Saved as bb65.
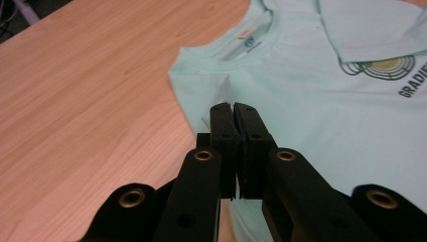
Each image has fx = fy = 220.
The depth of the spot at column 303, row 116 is 7.7 in.
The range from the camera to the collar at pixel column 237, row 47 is 9.4 in.
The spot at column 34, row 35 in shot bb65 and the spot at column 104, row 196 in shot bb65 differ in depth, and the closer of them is the spot at column 104, row 196 in shot bb65.
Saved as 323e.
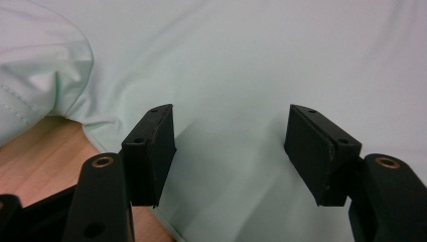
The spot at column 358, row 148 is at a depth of 2.8 in.
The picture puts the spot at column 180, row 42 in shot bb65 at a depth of 10.1 in.
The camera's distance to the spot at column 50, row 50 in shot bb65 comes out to 10.9 in.
